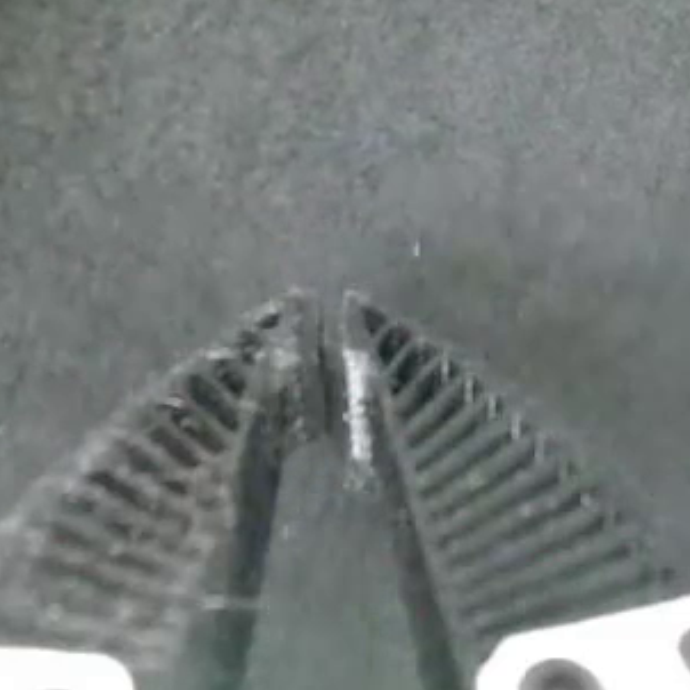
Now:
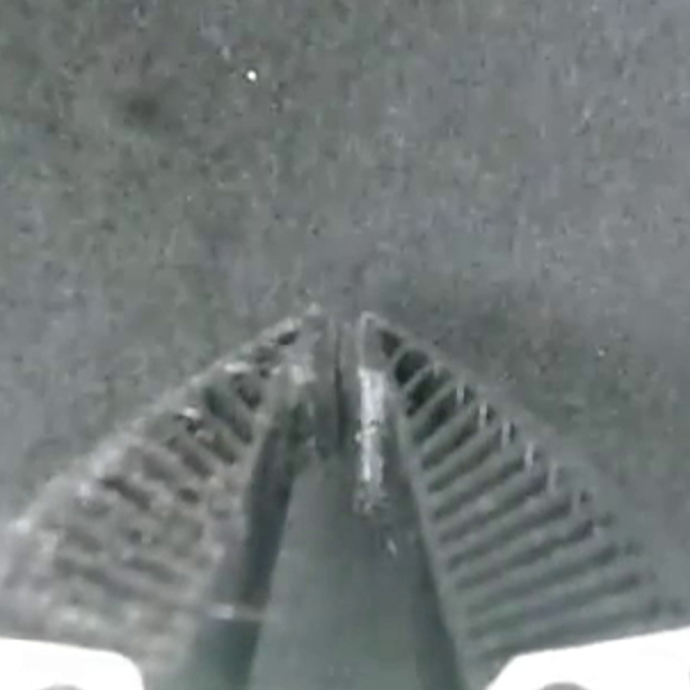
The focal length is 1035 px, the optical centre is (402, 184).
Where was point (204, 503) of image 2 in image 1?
moved
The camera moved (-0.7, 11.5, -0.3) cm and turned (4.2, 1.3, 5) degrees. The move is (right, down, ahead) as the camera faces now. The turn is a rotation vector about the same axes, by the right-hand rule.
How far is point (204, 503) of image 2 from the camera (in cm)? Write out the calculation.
Match in image 1: it moved, so can't triangulate
Depth ≈ 9.8 cm
